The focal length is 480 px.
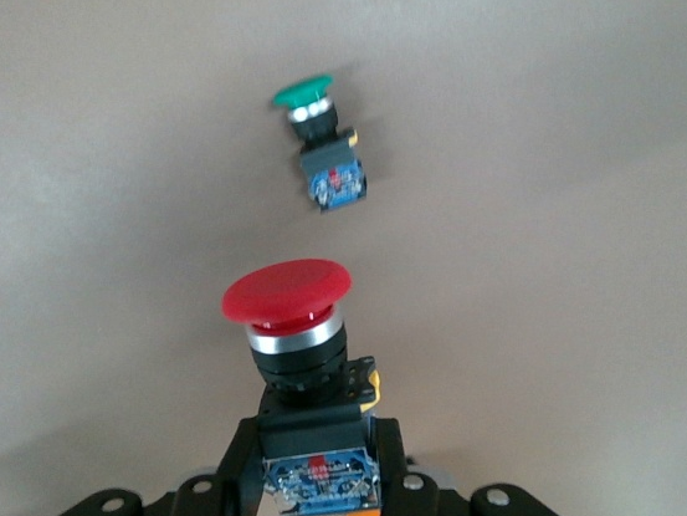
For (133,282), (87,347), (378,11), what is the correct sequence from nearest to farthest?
(378,11) < (133,282) < (87,347)

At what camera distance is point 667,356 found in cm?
38.7

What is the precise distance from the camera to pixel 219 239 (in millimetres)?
351

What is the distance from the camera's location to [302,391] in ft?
0.48

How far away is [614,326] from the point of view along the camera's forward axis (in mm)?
376

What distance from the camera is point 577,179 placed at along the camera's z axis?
1.082 ft

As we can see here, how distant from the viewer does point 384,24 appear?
293 millimetres

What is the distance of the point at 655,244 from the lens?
1.142 ft

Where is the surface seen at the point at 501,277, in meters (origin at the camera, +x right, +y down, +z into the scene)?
(0.119, 0.015, 0.360)

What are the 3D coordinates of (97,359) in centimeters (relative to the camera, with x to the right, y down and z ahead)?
(-20.3, 8.4, 39.5)

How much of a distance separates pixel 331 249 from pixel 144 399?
214 mm

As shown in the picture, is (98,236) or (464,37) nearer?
(464,37)

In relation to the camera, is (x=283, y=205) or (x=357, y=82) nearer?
(x=357, y=82)

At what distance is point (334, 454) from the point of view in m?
0.15

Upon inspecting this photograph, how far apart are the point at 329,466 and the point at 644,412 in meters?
0.38

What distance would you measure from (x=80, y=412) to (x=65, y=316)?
9.7 cm

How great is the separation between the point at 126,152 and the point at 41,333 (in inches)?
6.82

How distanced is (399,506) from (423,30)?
27.3cm

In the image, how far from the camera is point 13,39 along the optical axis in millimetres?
299

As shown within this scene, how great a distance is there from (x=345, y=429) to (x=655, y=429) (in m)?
0.41

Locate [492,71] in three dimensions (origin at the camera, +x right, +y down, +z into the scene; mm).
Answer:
(94, -118, 303)

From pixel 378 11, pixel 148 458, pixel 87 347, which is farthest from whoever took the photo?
pixel 148 458

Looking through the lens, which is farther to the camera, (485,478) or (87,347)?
(485,478)
